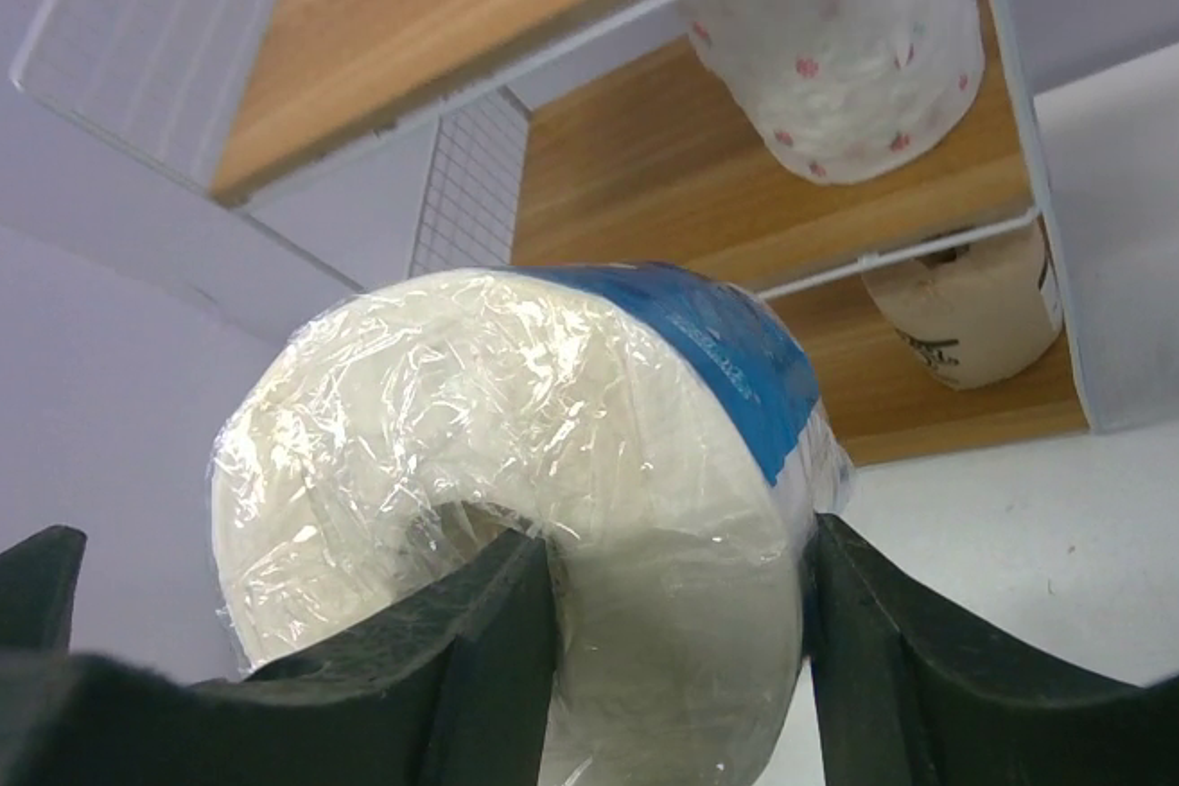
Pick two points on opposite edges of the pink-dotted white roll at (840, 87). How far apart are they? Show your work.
True span ≈ 10.7 cm
Edge pixels: (729, 87), (977, 87)
Span in pixels = 977 − 729 = 248 px
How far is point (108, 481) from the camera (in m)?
0.77
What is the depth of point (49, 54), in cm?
27.4
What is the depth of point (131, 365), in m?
0.82
